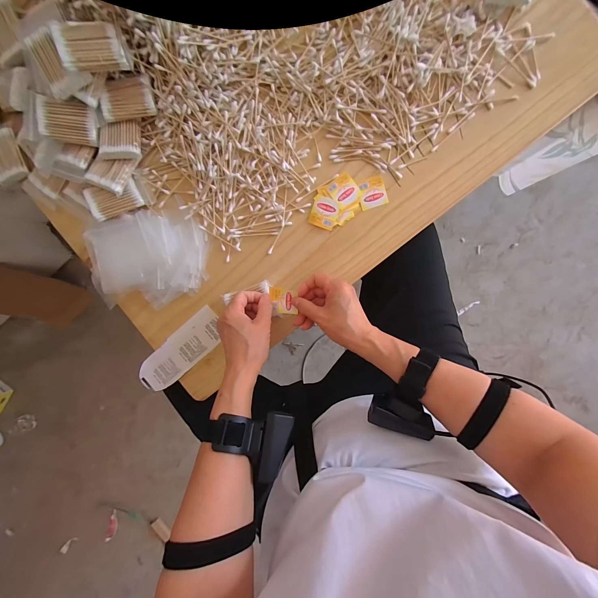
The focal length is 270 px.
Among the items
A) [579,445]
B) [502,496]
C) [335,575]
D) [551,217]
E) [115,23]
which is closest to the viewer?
[335,575]

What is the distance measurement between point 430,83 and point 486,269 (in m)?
0.645

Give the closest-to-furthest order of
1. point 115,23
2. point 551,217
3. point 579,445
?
1. point 579,445
2. point 115,23
3. point 551,217

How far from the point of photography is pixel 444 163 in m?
0.384

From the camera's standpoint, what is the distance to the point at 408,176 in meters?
0.391

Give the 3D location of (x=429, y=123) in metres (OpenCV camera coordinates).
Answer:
(0.180, -0.243, 0.378)

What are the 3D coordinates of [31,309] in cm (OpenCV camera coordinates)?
(-83.2, 3.3, 85.1)

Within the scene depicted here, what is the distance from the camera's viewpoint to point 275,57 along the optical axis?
380 millimetres

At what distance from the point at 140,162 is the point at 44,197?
0.166m

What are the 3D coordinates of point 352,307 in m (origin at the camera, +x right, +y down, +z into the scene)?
(0.067, 0.010, 0.343)

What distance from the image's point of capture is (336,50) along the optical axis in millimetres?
372

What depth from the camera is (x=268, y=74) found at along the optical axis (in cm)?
38.2

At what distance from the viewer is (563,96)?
359 mm

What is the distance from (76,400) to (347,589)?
116.5cm

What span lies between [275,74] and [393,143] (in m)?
0.190

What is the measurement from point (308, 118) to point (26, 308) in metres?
1.004

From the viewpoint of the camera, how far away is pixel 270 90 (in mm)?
387

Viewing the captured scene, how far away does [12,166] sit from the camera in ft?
1.392

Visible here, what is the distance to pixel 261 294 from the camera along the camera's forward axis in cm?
39.2

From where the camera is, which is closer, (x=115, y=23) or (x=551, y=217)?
(x=115, y=23)

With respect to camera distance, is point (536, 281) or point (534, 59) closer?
point (534, 59)

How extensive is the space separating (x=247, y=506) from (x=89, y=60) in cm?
54.7

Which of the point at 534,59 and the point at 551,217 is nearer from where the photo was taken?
the point at 534,59
